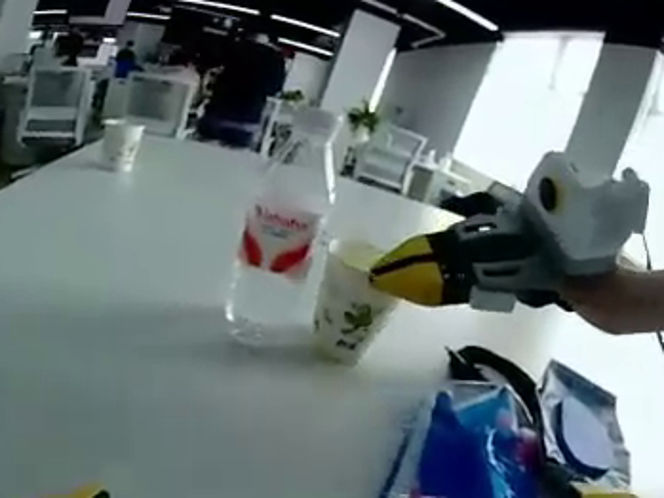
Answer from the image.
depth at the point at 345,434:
24 centimetres
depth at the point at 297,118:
25 centimetres
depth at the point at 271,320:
29 centimetres
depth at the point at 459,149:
441 centimetres
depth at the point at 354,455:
22 centimetres
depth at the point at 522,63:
369 centimetres
